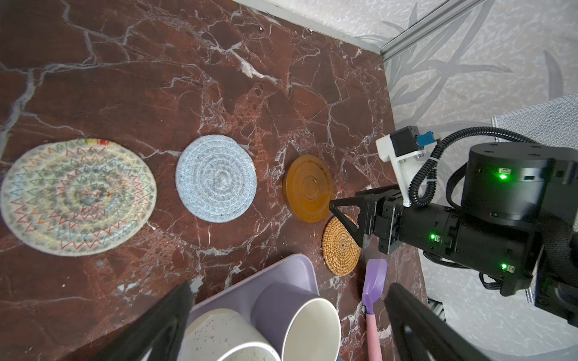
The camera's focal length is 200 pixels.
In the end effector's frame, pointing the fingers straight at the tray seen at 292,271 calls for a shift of 9 mm right and 176 mm down.
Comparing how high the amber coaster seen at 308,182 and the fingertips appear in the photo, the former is higher.
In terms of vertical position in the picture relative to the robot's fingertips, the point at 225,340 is further down.
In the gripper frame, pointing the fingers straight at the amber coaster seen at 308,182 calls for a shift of 38 mm right and 74 mm down.
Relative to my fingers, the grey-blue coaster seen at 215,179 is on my left.
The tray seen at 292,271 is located 240 mm from the end effector's fingertips.
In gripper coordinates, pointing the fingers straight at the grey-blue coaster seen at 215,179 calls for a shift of 92 mm left and 31 mm down.
